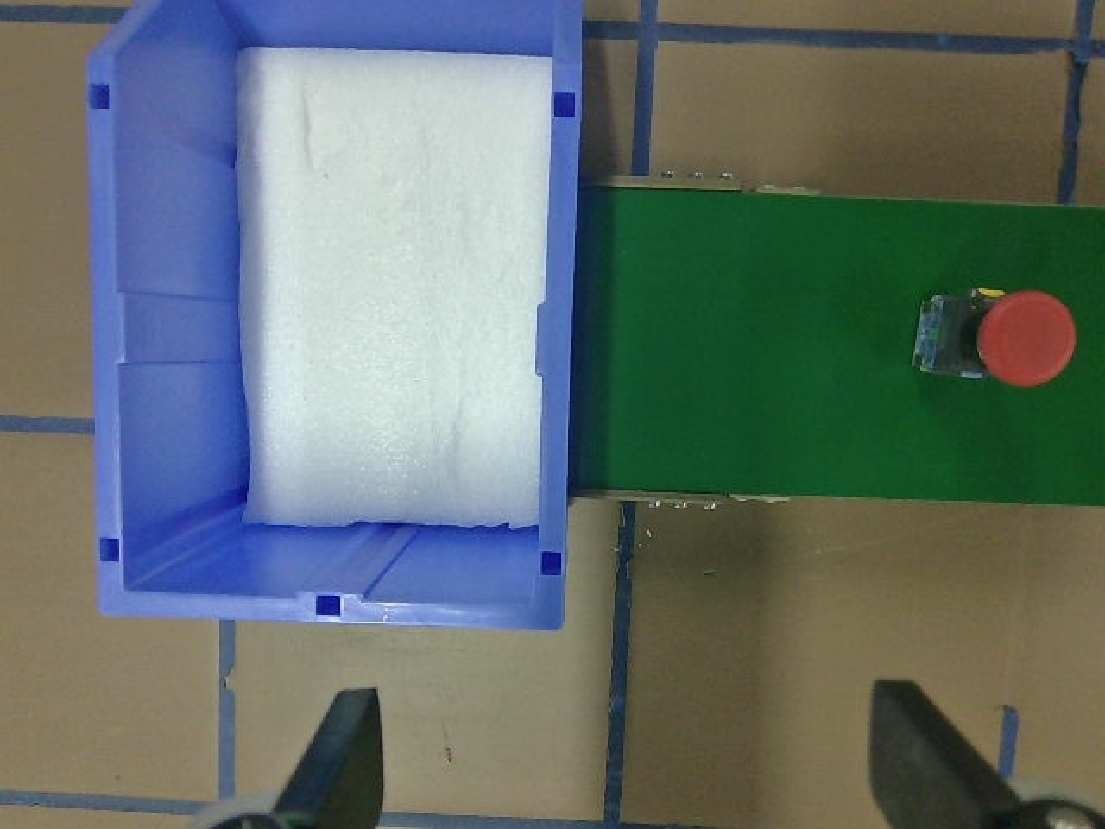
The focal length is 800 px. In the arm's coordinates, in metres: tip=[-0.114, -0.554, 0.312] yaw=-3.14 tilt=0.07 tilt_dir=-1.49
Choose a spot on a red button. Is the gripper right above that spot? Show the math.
Red button: at (1026, 335)
Spot straight below the gripper: (585, 489)
Offset right in the picture: about 0.176 m
Offset up in the picture: about 0.079 m
Picture right, in the arm's axes = (cos(yaw), sin(yaw)) = (cos(-3.14), sin(-3.14)) = (-1.000, -0.002)
Picture up, in the arm's axes = (-sin(yaw), cos(yaw)) = (0.002, -1.000)
Move = offset right * picture right + offset up * picture up = 0.176 * (-1.000, -0.002) + 0.079 * (0.002, -1.000) = (-0.176, -0.079) m
Target = tip + move = (-0.114, -0.554) + (-0.176, -0.079) = (-0.290, -0.633) m
Length of the move = sqrt((-0.176)^2 + (-0.079)^2) = 0.193 m
Lined up (within 0.02 m)? 0.193 >= 0.02, so no
